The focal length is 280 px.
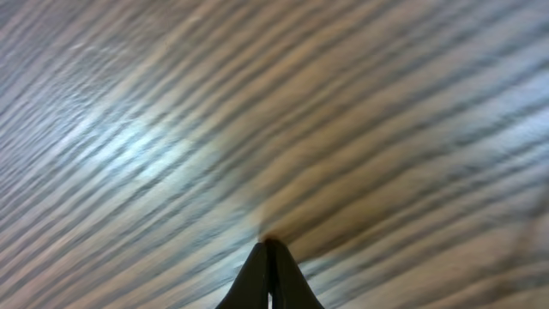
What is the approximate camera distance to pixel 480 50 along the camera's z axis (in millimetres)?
71

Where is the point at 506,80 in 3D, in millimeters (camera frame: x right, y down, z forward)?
(62, -19, 72)

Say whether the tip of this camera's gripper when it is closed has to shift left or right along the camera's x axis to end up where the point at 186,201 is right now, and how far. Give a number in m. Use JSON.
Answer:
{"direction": "left", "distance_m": 0.029}

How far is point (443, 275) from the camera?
0.298ft

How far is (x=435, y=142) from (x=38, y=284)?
0.535 ft

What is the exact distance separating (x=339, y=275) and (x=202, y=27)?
91 millimetres

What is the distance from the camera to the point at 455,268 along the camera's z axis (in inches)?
3.53

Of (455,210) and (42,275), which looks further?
(42,275)

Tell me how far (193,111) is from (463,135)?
7.9cm

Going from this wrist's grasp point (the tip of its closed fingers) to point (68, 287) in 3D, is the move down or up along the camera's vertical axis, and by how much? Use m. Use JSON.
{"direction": "down", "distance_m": 0.022}

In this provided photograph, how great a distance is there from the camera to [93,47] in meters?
0.085

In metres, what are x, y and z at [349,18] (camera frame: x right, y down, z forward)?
(0.021, -0.036, 0.073)

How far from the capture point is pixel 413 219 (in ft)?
0.284

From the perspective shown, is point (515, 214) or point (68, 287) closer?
point (515, 214)

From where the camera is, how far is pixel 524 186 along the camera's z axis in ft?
0.260

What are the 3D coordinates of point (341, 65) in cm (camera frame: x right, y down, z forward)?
(1.9, -2.4, 7.7)

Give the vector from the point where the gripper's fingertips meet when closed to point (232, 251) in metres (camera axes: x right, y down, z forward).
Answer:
(-0.014, 0.000, 0.004)

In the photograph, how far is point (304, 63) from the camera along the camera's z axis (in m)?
0.078

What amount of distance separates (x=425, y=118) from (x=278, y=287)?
0.060m

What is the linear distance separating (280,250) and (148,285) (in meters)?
0.062

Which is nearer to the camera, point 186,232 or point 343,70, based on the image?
point 343,70

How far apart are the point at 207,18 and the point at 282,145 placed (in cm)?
4.2

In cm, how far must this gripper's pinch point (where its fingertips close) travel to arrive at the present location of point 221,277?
2.3

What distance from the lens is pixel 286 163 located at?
0.087 meters

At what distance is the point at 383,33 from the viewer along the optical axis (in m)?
0.073
